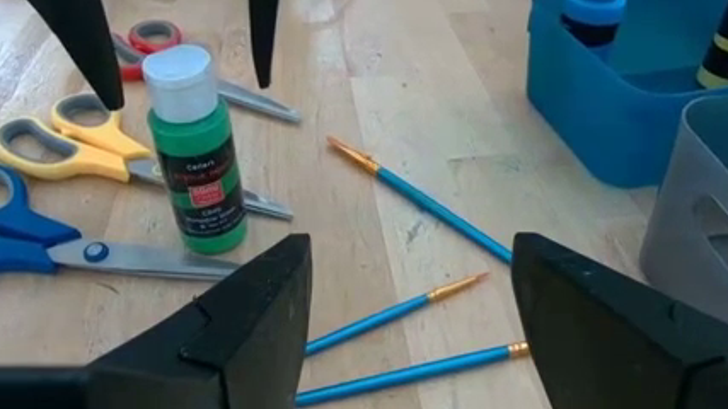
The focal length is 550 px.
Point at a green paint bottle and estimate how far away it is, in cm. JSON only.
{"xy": [190, 113], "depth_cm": 22.0}
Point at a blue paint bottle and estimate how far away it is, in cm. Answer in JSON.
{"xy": [590, 17], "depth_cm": 31.8}
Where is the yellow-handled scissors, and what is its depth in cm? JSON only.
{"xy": [94, 149], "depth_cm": 31.7}
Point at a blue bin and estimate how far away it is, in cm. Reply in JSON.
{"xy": [611, 104], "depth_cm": 28.2}
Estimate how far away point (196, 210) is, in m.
0.246
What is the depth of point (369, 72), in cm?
40.4
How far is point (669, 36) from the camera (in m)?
0.388
